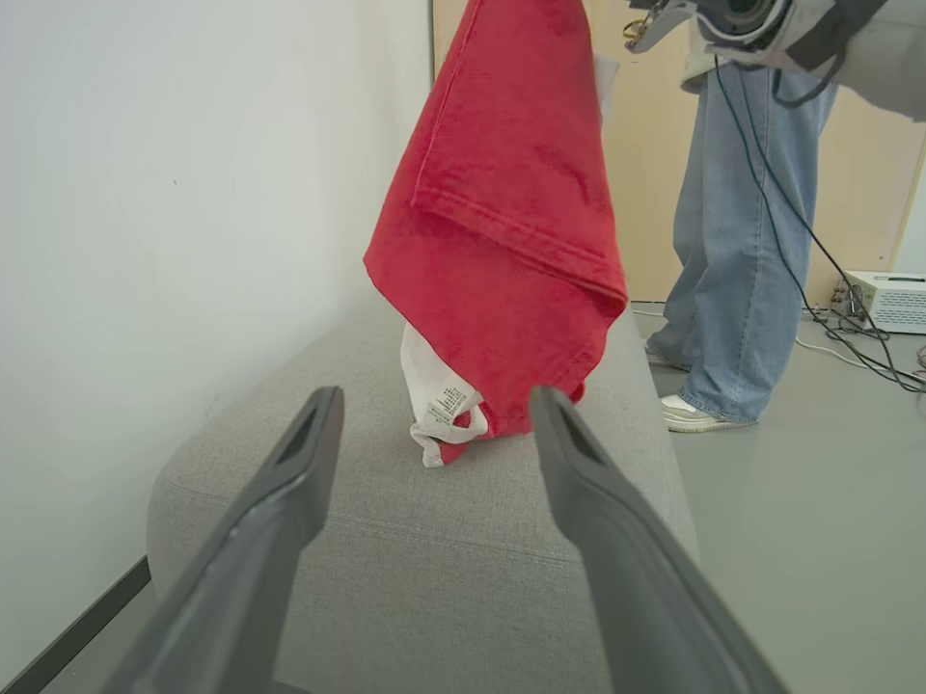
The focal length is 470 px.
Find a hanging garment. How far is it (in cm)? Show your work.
Pixel: (503, 222)
Edges: (370, 245), (612, 211)
Apparent size = √((612 - 370)² + (245 - 211)²) = 244 px
Physical size ≈ 19.3 cm
Distance from the camera = focal length × physical size / apparent size = 470 × 19.3 / 244 = 37.2 cm
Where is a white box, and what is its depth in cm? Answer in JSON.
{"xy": [908, 302], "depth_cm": 168.8}
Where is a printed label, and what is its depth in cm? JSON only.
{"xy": [438, 400], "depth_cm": 41.6}
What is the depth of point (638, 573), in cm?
6.7
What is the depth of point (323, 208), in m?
1.198
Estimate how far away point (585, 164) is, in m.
0.328
